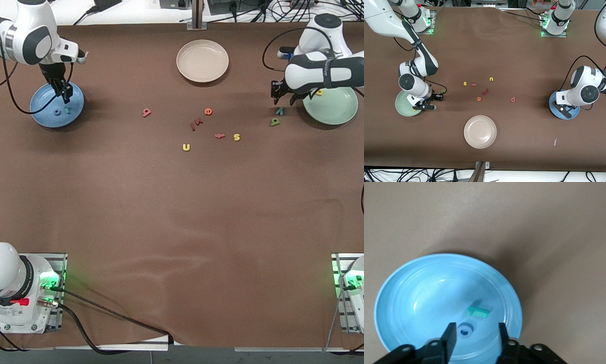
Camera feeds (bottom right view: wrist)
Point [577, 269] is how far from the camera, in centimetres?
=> 20.8
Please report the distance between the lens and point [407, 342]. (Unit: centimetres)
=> 21.8
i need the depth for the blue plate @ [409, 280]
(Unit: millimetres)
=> 192
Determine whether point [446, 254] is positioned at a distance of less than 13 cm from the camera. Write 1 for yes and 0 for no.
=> 0
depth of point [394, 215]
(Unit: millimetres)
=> 176
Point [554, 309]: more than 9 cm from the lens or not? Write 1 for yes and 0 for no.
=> 1
